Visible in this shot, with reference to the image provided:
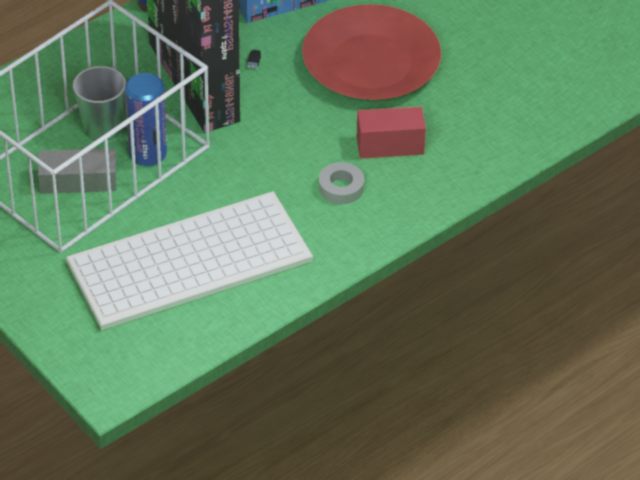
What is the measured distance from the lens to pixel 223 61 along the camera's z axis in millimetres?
3291

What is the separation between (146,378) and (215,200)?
32.3 centimetres

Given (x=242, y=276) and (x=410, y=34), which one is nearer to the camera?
(x=242, y=276)

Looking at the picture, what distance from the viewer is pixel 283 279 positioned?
10.477 feet

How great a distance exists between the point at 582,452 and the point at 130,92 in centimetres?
102.1

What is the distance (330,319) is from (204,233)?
783 mm

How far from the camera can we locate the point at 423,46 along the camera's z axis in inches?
137.10

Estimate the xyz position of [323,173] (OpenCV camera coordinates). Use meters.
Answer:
(0.005, -0.091, 3.300)

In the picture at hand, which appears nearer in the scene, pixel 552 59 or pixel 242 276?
pixel 242 276

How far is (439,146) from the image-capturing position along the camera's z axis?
3.365m

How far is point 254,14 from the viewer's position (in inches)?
138.70

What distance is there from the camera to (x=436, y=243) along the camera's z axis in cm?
326.8

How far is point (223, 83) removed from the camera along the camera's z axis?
332.1cm

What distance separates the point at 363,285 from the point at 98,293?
353mm

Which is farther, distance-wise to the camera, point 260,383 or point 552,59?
point 260,383

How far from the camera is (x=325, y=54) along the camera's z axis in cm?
347.6

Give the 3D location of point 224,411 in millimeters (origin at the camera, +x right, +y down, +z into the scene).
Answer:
(-152, 273, 3841)

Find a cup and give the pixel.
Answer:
(100, 100)
